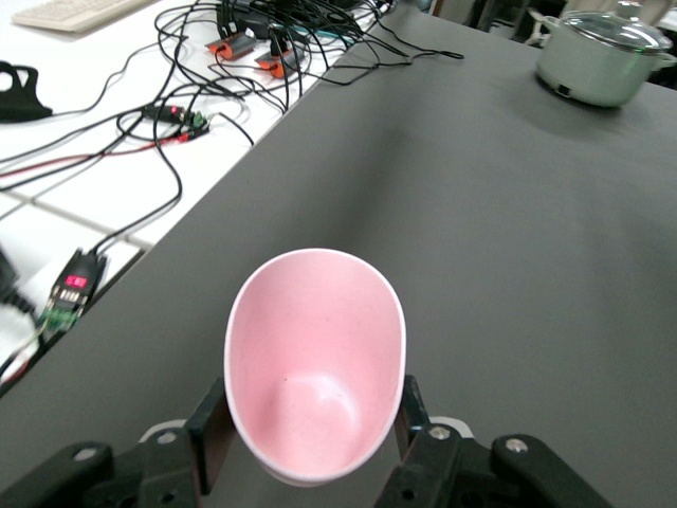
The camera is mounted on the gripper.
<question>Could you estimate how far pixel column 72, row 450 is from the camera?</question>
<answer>Roughly 10.5 cm from the viewpoint.</answer>
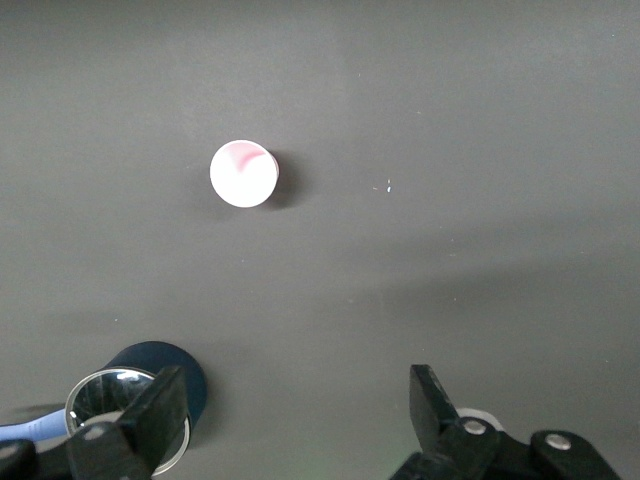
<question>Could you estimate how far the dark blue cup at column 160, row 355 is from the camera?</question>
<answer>Roughly 55.9 cm from the viewpoint.</answer>
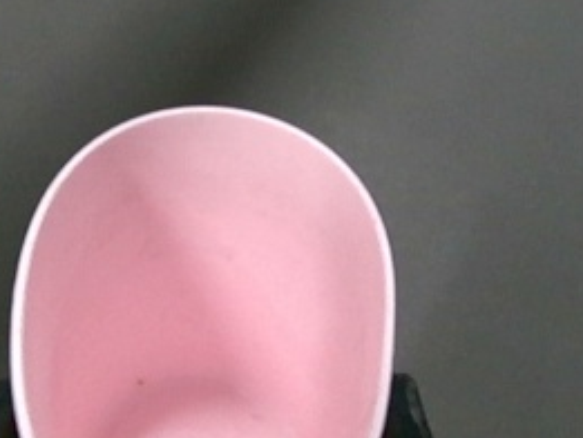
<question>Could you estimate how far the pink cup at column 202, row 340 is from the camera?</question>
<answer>Roughly 19.8 cm from the viewpoint.</answer>
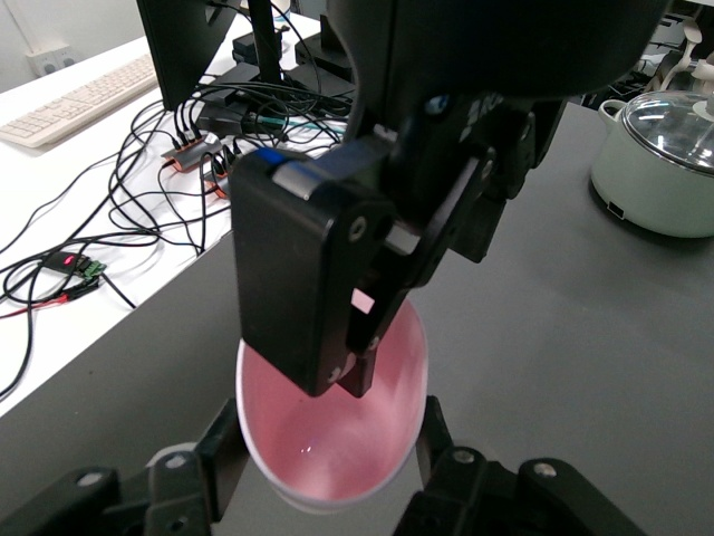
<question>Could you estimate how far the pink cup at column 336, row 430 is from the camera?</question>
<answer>Roughly 20.0 cm from the viewpoint.</answer>
